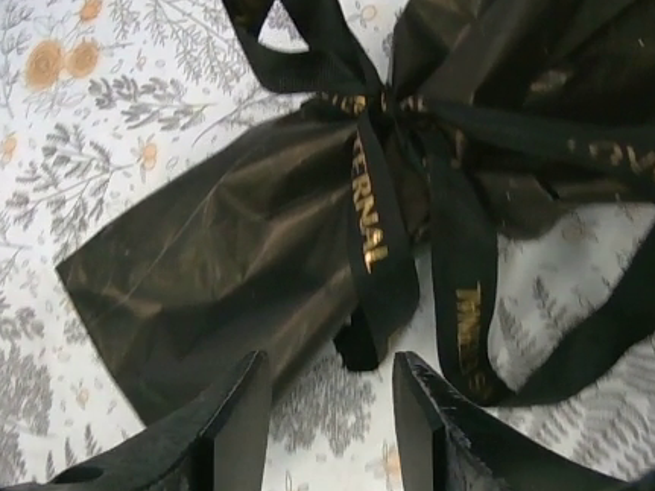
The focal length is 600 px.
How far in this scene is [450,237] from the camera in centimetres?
21.7

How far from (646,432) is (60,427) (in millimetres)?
342

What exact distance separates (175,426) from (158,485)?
1.10 inches

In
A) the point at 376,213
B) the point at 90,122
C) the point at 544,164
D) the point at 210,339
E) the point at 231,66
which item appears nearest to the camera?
the point at 544,164

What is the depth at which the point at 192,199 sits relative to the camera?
0.281m

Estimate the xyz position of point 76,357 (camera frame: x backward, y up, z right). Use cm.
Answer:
(-38.7, -7.4, -16.5)

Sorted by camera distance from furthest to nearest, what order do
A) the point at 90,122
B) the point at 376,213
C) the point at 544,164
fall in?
the point at 90,122, the point at 376,213, the point at 544,164

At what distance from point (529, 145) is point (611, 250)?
9.9 centimetres

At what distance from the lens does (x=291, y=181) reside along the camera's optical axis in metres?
0.264

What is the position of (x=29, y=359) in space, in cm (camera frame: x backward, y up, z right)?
(-40.4, -7.8, -20.5)

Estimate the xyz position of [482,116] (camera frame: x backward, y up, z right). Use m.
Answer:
(-0.211, 0.045, 0.054)

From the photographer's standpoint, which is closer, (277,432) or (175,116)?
(277,432)

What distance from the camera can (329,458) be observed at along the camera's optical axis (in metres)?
0.302

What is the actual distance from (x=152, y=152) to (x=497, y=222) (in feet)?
0.835

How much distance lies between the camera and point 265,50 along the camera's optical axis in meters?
0.238

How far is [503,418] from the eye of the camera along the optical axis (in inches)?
10.70

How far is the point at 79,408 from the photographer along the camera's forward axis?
1.239 feet

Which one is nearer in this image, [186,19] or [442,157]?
[442,157]

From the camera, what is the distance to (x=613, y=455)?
25.0 centimetres

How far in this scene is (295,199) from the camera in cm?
26.6

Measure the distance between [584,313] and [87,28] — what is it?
39.1 centimetres

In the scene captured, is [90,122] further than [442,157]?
Yes

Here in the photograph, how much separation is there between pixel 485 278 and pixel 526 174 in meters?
0.043
